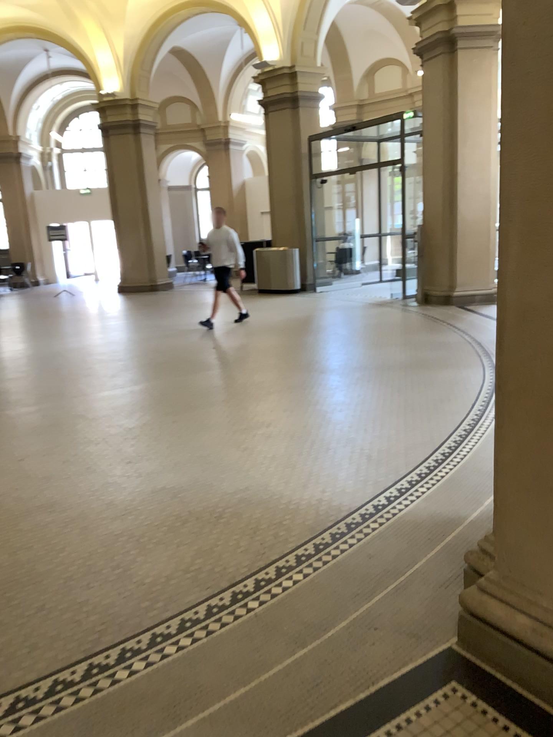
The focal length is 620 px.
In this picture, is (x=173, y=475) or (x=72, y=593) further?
(x=173, y=475)

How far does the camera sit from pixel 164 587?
2582mm

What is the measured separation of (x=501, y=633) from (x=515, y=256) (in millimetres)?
1182

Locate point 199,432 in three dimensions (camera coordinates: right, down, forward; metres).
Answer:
(-0.58, 0.48, 4.56)

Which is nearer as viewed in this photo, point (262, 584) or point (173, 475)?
point (262, 584)

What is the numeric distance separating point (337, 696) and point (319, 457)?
2.06 meters

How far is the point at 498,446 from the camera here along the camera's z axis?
1.94 meters

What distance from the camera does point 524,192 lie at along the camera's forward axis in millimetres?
1718

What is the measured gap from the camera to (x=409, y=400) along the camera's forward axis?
4.89m

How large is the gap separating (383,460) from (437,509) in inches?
28.1

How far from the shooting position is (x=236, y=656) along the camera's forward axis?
2.13 metres

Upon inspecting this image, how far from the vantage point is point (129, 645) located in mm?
2227

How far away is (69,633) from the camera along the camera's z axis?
7.60ft

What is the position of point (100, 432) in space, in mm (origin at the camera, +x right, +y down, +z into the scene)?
(-1340, 497, 4676)

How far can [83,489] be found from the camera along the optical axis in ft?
12.0

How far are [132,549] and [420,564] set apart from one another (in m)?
1.32

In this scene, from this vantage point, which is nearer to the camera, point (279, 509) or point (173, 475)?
point (279, 509)

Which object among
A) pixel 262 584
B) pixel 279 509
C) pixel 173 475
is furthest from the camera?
pixel 173 475

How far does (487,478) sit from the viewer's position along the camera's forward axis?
11.3ft

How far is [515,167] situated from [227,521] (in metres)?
2.16

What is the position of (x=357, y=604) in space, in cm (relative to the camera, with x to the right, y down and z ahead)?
(31, 92, 239)

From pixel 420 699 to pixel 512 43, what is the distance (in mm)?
1934

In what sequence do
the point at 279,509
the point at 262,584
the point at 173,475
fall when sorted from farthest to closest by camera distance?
1. the point at 173,475
2. the point at 279,509
3. the point at 262,584
